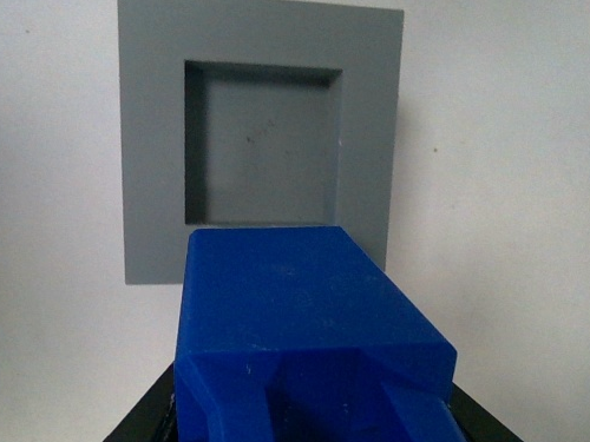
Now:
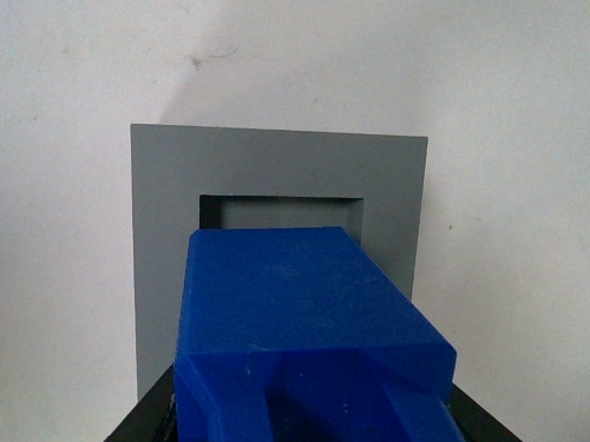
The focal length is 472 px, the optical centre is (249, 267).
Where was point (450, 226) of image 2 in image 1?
[434, 150]
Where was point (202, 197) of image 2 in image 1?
[187, 67]
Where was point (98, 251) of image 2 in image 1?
[90, 166]
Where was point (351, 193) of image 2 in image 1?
[330, 64]
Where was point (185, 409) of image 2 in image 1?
on the gripper
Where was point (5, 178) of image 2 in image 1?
out of view
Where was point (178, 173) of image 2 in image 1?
[165, 39]
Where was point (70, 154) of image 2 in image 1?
[62, 68]
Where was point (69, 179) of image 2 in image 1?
[61, 93]
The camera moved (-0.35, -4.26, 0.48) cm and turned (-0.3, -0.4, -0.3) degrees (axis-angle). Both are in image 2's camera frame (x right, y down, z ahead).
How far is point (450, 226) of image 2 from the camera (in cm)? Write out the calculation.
In image 1: (434, 150)
Lens distortion: small
With the camera's turn undone = (434, 150) rotated by (0.3, 0.4, 0.3) degrees = (439, 148)
Shift in y = 148 - 226 = -78 px
Pixels from centre = 148 - 267 = -119 px
Depth = (focal length * move down - pixels from centre * move ahead) / shift = (472 * (-4.26) - (-119) * 0.48) / (-78) = (-2010.72 - (-57.12)) / (-78) = -1953.6 / (-78) = 25.0 cm
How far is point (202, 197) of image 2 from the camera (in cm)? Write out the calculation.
In image 1: (187, 67)
Lens distortion: small
With the camera's turn undone = (187, 67) rotated by (0.3, 0.4, 0.3) degrees = (191, 64)
Shift in y = 64 - 197 = -133 px
Pixels from centre = 64 - 267 = -203 px
Depth = (focal length * move down - pixels from centre * move ahead) / shift = (472 * (-4.26) - (-203) * 0.48) / (-133) = (-2010.72 - (-97.44)) / (-133) = -1913.28 / (-133) = 14.4 cm
